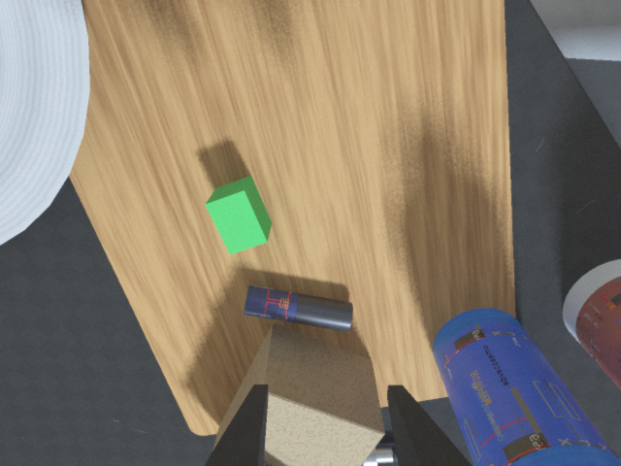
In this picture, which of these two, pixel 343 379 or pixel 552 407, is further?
pixel 343 379

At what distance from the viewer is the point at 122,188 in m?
0.24

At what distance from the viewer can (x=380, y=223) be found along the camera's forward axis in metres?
0.25

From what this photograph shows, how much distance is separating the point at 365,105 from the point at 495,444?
0.17 meters

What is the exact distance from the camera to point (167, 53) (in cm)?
21.0

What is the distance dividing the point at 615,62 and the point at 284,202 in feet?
2.76

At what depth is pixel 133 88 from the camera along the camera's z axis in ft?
0.71

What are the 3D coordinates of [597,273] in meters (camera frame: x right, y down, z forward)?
(0.173, 0.024, 0.253)

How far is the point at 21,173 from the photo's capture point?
222 mm

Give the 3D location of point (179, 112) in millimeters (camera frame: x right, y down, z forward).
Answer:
(-69, -64, 221)

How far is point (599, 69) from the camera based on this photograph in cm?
78.0

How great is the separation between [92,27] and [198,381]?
0.23 m

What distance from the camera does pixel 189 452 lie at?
327 millimetres

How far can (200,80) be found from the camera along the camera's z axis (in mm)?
215

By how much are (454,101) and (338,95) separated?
60 millimetres

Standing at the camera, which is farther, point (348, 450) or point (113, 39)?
point (348, 450)

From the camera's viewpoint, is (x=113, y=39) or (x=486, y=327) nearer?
(x=113, y=39)
